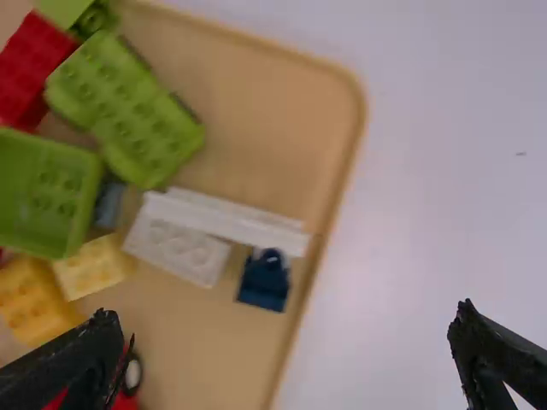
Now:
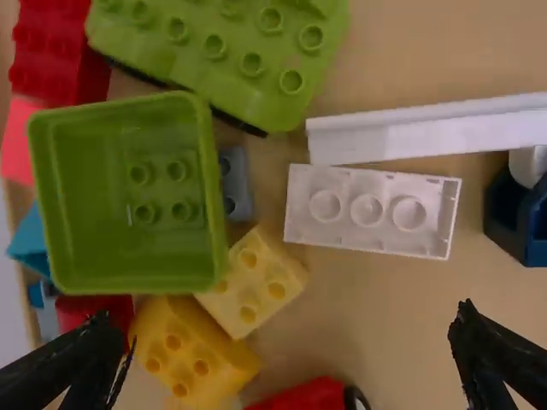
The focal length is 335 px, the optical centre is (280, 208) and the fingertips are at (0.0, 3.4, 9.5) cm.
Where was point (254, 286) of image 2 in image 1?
[91, 269]
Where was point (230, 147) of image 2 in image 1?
[111, 183]
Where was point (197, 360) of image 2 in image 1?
[34, 307]
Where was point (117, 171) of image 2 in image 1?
[30, 172]
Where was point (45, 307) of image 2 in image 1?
out of view
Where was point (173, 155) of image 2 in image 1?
[72, 176]
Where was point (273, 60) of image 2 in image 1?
[152, 148]
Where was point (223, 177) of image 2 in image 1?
[101, 197]
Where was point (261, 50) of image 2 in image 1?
[148, 140]
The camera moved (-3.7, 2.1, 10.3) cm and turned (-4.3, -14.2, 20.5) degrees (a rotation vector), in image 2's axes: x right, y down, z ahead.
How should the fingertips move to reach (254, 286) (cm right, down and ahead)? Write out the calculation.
Same point in image 1: (91, 269)
Lens distortion: small
Corrected for the turn = (91, 269) rotated by (4.3, 14.2, -20.5) degrees = (214, 281)
Parallax in x = 214 − 254 = -40 px
Pixels from centre = 214 − 280 = -66 px
Depth = (focal length × move right − pixels from centre × move ahead) / parallax = (335 × (-3.7) − (-66) × 10.3) / (-40) = (-1239.5 − (-679.8)) / (-40) = -559.7 / (-40) = 14.0 cm
Right of the camera = (x − centre x) × depth / focal length = (254 − 280) × 14.0 / 335 = -1.1 cm
Down from the camera = (y − centre y) × depth / focal length = (286 − 208) × 14.0 / 335 = 3.3 cm
From the fingertips = (right, down, depth) − fingertips = (-1.1, 3.3, 14.0) − (0.0, 3.4, 9.5) = (-1.1, -0.1, 4.5) cm
Between the fingers? no
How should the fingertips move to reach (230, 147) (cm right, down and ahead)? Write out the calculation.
Same point in image 1: (111, 183)
Lens distortion: small
Corrected for the turn = (111, 183) rotated by (4.3, 14.2, -20.5) degrees = (201, 203)
Parallax in y = 203 − 147 = 56 px
Pixels from centre = 203 − 208 = -5 px
Depth = (focal length × move down − pixels from centre × move ahead) / parallax = (335 × 2.1 − (-5) × 10.3) / 56 = (703.5 − (-51.5)) / 56 = 755 / 56 = 13.5 cm
Right of the camera = (x − centre x) × depth / focal length = (230 − 280) × 13.5 / 335 = -2.0 cm
Down from the camera = (y − centre y) × depth / focal length = (147 − 208) × 13.5 / 335 = -2.5 cm
From the fingertips = (right, down, depth) − fingertips = (-2.0, -2.5, 13.5) − (0.0, 3.4, 9.5) = (-2.0, -5.9, 4.0) cm
Between the fingers? no
